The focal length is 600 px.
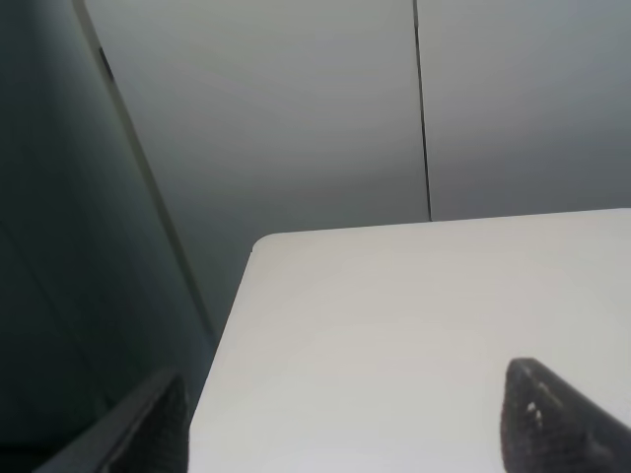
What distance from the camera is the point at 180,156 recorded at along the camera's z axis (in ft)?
2.975

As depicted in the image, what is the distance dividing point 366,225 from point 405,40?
0.294m

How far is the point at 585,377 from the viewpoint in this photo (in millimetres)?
556

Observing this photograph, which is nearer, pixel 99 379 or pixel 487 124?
pixel 487 124

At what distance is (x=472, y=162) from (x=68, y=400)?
3.072 ft

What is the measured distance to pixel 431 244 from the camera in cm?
75.3

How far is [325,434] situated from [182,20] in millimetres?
552

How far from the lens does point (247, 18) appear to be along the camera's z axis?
779mm

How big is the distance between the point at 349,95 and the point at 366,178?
13.4 cm

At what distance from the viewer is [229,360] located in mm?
638

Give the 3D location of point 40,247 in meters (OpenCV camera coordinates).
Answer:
(-0.458, 0.024, 1.014)

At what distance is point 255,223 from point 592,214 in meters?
0.487

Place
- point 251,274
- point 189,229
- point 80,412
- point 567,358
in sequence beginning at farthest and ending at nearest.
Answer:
point 80,412, point 189,229, point 251,274, point 567,358

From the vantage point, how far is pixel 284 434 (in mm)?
553

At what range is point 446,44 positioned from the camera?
775 millimetres

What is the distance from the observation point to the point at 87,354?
1157 millimetres

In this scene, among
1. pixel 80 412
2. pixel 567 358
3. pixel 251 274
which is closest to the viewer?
pixel 567 358

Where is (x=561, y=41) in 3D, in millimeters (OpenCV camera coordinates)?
(310, -240, 760)

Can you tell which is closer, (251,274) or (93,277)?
(251,274)

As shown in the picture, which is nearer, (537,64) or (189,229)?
(537,64)

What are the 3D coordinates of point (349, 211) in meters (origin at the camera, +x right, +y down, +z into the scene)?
(0.055, -0.034, 0.932)

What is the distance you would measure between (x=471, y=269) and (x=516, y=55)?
0.289 m

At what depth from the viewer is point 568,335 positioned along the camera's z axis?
0.601m
